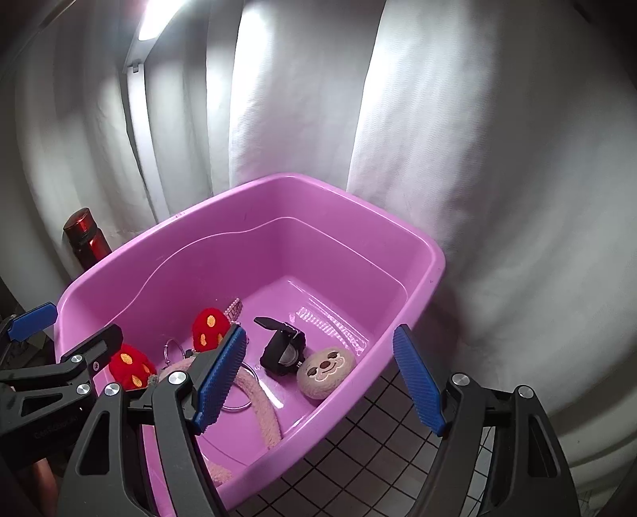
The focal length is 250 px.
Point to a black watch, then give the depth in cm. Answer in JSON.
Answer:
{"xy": [282, 350], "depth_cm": 27.9}

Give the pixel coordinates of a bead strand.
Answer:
[235, 308]

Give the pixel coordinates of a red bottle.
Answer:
[85,238]

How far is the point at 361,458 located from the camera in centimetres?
23.6

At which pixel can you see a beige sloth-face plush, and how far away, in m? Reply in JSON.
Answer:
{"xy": [327, 370], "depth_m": 0.270}

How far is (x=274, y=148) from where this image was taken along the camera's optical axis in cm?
28.0

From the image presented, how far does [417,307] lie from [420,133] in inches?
5.95

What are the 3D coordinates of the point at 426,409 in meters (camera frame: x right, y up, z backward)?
(0.037, -0.048, -0.070)

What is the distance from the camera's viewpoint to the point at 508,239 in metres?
0.204

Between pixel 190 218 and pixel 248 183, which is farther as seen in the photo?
pixel 248 183

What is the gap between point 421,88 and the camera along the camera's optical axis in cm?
14.9

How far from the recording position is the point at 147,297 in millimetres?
240

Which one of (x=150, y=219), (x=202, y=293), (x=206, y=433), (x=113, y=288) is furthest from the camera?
(x=150, y=219)

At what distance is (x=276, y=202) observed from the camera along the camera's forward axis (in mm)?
331

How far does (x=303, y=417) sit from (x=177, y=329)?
8.16 inches

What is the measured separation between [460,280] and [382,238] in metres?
0.112

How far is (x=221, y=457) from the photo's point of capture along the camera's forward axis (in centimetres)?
21.9

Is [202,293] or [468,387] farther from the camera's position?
[202,293]

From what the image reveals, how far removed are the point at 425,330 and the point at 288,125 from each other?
0.337m

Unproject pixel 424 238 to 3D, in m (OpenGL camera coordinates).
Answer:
(0.108, 0.034, -0.235)

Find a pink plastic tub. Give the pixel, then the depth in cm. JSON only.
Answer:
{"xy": [433, 254], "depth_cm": 21.9}

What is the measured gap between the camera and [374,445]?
0.815 ft
